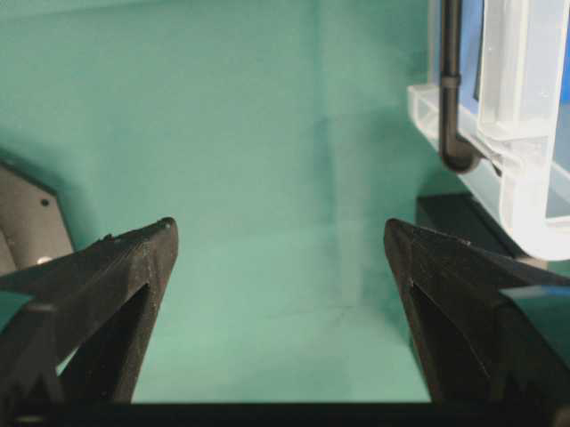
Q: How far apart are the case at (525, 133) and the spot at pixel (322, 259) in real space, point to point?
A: 22.9 centimeters.
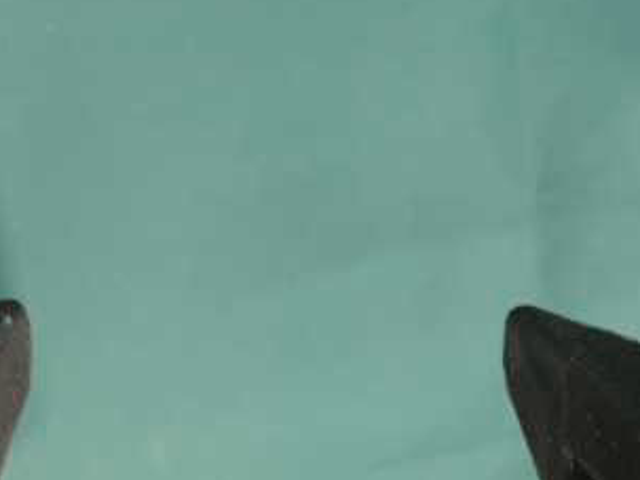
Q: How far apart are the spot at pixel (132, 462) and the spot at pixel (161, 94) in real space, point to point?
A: 12.5 centimeters.
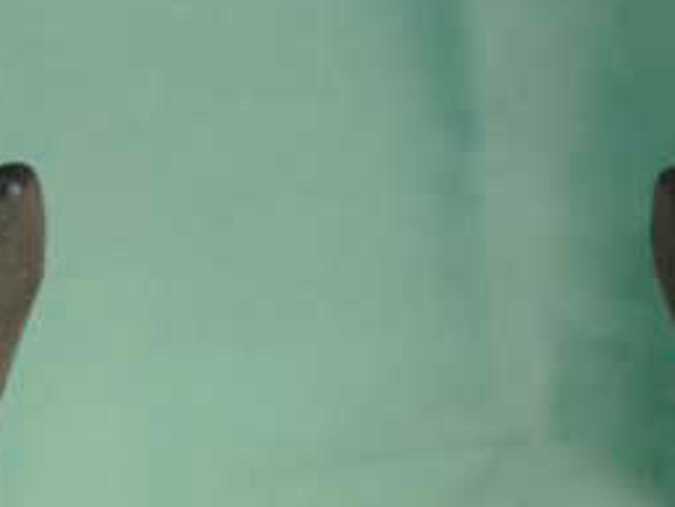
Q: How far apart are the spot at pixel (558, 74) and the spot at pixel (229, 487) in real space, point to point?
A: 14.3 centimeters.
